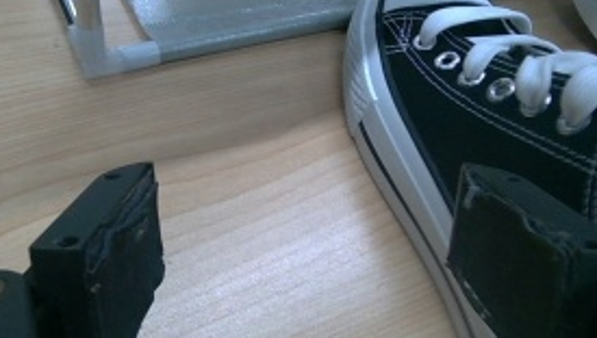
How much distance separates the camera from pixel (x=124, y=263)?
A: 8.2 cm B: 12.9 cm
Answer:
A
Camera-to-pixel (x=87, y=228) range?
A: 1.5 cm B: 3.4 cm C: 7.4 cm D: 0.7 cm
Answer:
C
distance camera pixel (x=146, y=187)
A: 3.1 cm B: 1.8 cm C: 9.5 cm D: 5.5 cm
Answer:
C
How far does pixel (x=77, y=183) lie from the point of view of this shot?
A: 32.2 cm B: 17.8 cm
Answer:
B
